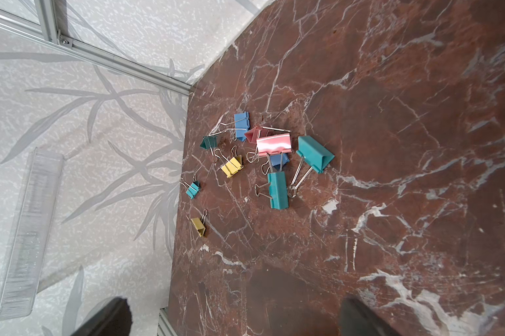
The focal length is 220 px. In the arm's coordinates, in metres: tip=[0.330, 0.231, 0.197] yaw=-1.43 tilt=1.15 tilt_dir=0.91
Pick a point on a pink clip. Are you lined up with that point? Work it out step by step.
Pink clip: at (274, 144)
Where the gripper would land if lowered straight down: (418, 275)
Error right in the picture ≈ -0.139 m
Error up in the picture ≈ 0.157 m
Picture right, in the arm's axes = (cos(yaw), sin(yaw)) = (cos(-1.43), sin(-1.43)) = (0.140, -0.990)
Picture up, in the arm's axes = (-sin(yaw), cos(yaw)) = (0.990, 0.140)
Move = error right × picture right + error up × picture up = -0.139 × (0.140, -0.990) + 0.157 × (0.990, 0.140) = (0.136, 0.160) m
New position = tip + move = (0.330, 0.231) + (0.136, 0.160) = (0.466, 0.391) m
Distance to move = √(0.136² + 0.160²) = 0.210 m
Lined up (within 0.02 m)? 0.210 ≥ 0.02, so no
